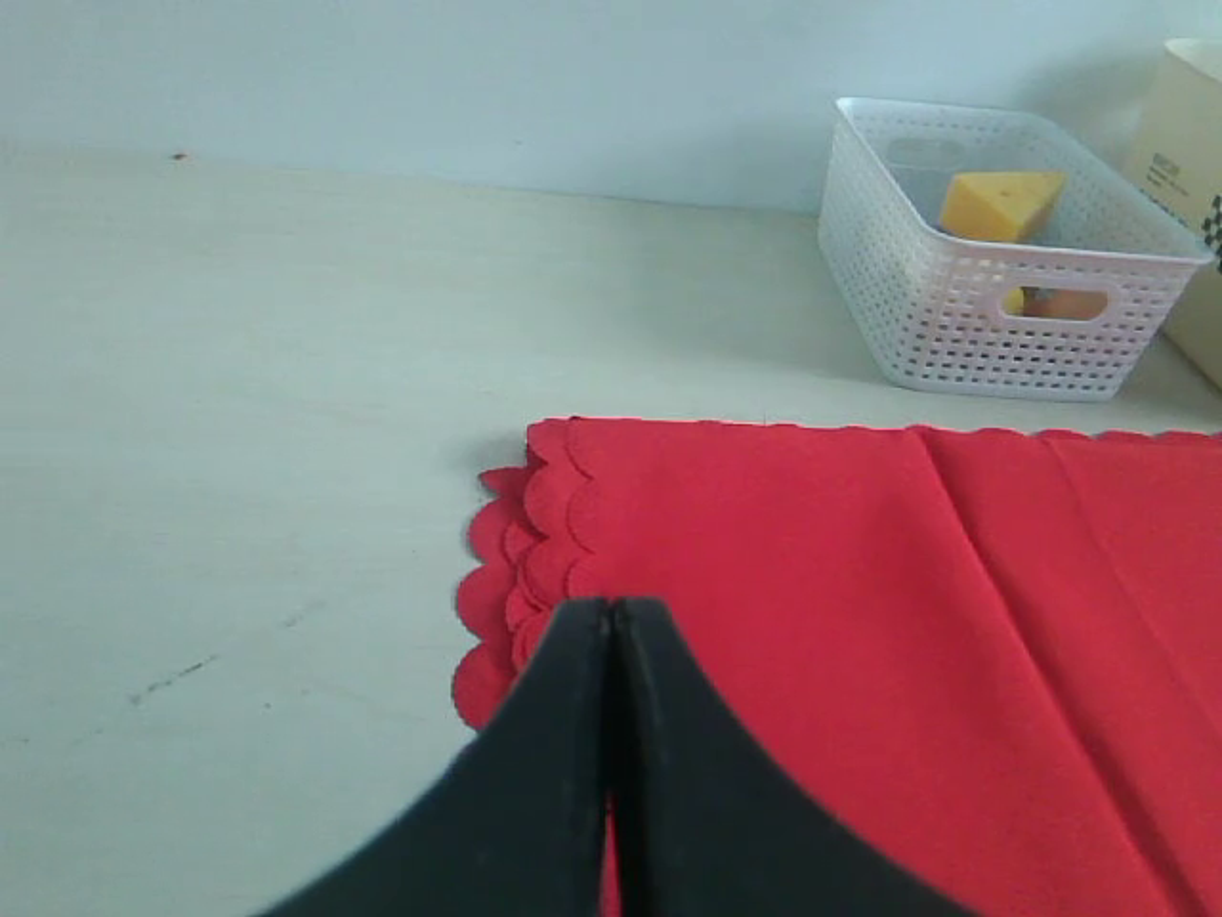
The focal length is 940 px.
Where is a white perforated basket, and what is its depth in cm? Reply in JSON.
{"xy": [923, 291], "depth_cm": 46.5}
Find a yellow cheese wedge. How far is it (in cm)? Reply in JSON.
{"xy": [990, 205], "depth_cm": 51.2}
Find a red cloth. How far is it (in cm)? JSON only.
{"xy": [961, 629], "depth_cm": 35.1}
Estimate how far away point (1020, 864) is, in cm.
28.1
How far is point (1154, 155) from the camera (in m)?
0.577
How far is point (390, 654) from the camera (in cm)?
32.6
